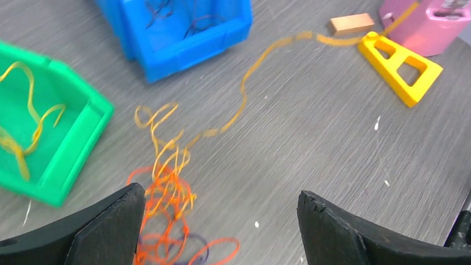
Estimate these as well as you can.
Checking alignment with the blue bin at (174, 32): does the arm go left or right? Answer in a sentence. With respect to the fingers, the blue bin at (174, 32) is located on the left.
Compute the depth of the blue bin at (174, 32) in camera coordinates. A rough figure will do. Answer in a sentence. The blue bin at (174, 32) is at a depth of 40 cm.
